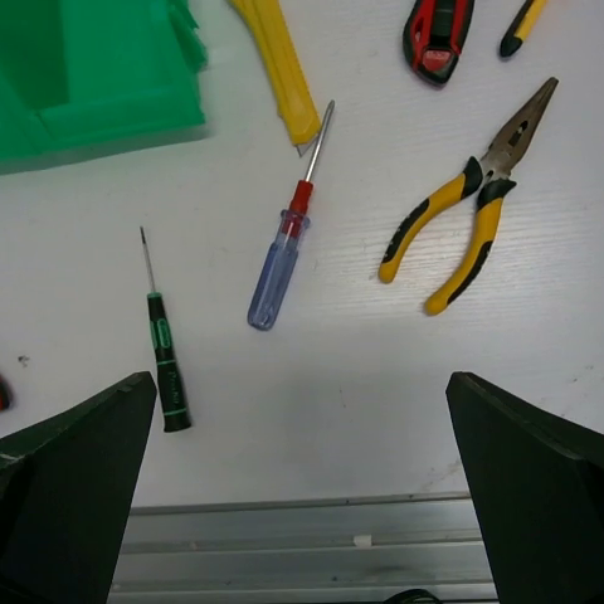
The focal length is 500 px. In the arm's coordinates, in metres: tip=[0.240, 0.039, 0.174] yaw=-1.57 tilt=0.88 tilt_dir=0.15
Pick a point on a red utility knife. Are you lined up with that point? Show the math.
Red utility knife: at (434, 34)
Where the gripper would land if it went straight down: (351, 345)
Error right in the picture ≈ 0.055 m
Error up in the picture ≈ 0.194 m
Picture right, in the arm's axes = (cos(yaw), sin(yaw)) = (cos(-1.57), sin(-1.57)) = (0.001, -1.000)
Picture up, in the arm's axes = (-sin(yaw), cos(yaw)) = (1.000, 0.001)
Move = error right × picture right + error up × picture up = 0.055 × (0.001, -1.000) + 0.194 × (1.000, 0.001) = (0.194, -0.055) m
New position = tip + move = (0.240, 0.039) + (0.194, -0.055) = (0.434, -0.016) m
Distance to move = √(0.194² + (-0.055)²) = 0.202 m
Lined up (within 0.02 m)? 0.202 ≥ 0.02, so no
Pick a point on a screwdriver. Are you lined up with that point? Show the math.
Screwdriver: at (281, 258)
Where the gripper would land if it went straight down: (351, 345)
Error right in the picture ≈ -0.045 m
Error up in the picture ≈ 0.059 m
Picture right, in the arm's axes = (cos(yaw), sin(yaw)) = (cos(-1.57), sin(-1.57)) = (0.001, -1.000)
Picture up, in the arm's axes = (-sin(yaw), cos(yaw)) = (1.000, 0.001)
Move = error right × picture right + error up × picture up = -0.045 × (0.001, -1.000) + 0.059 × (1.000, 0.001) = (0.059, 0.045) m
New position = tip + move = (0.240, 0.039) + (0.059, 0.045) = (0.299, 0.084) m
Distance to move = √(0.059² + 0.045²) = 0.074 m
Lined up (within 0.02 m)? 0.074 ≥ 0.02, so no
